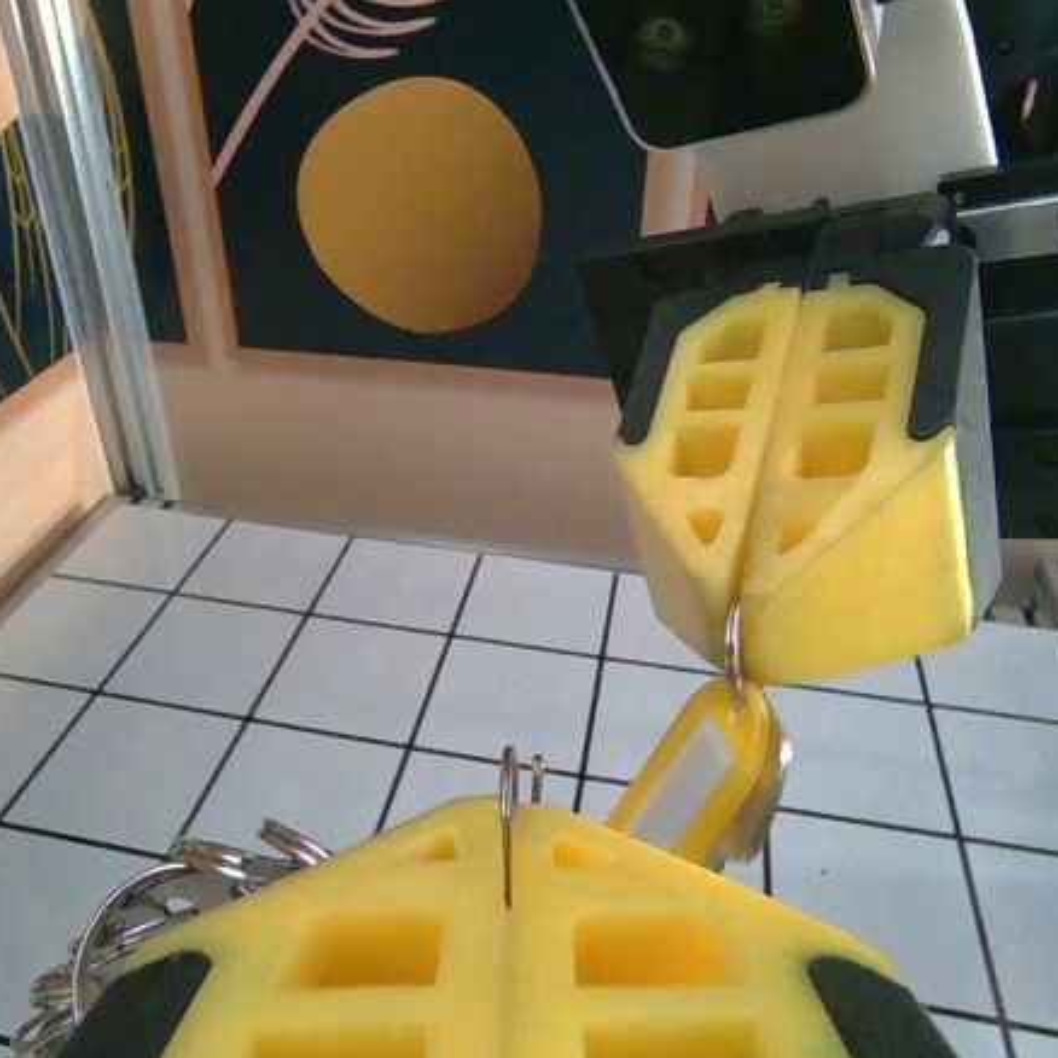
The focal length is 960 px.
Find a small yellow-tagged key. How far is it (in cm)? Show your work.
Location: (704, 795)
Edges: (662, 741), (772, 815)
Span in pixels = √((772 − 662)² + (815 − 741)²) = 133 px
Physical span ≈ 1.8 cm
Distance from the camera = focal length × physical span ÷ span in pixels = 960 × 1.8 ÷ 133 = 13.0 cm
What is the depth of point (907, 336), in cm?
14.0
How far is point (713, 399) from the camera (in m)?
0.154
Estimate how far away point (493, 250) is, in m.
0.677
